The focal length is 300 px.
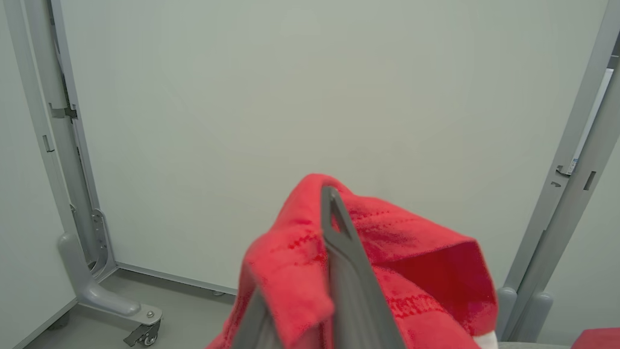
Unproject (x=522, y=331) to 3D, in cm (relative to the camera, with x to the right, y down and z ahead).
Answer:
(44.9, 33.1, 61.3)

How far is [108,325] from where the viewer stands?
2.374ft

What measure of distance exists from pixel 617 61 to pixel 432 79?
0.914 feet

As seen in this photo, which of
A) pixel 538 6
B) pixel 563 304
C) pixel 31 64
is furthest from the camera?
pixel 563 304

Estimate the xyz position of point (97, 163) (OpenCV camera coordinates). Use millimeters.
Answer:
(-517, -28, 705)

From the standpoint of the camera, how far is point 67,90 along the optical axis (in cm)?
64.0

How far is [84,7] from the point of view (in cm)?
56.3

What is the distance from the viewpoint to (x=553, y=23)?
1.420ft

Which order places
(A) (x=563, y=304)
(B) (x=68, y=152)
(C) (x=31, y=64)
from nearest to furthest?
(C) (x=31, y=64) → (A) (x=563, y=304) → (B) (x=68, y=152)

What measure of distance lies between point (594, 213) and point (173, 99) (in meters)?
0.830

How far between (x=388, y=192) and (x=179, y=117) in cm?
45.9

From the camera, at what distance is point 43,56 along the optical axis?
568mm

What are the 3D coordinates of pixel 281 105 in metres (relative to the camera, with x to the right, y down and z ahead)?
(-0.055, -0.133, 0.565)

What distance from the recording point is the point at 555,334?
0.611 metres

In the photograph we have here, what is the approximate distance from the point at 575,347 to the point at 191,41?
0.693 metres

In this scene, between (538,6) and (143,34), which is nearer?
(538,6)

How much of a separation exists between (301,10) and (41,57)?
535mm

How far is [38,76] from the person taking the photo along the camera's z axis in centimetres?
56.7

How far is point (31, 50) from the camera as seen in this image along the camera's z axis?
1.678 ft

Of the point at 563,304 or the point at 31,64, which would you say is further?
the point at 563,304

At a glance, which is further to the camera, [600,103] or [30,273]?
[30,273]

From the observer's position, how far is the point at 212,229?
70.5 centimetres

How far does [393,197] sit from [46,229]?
716mm
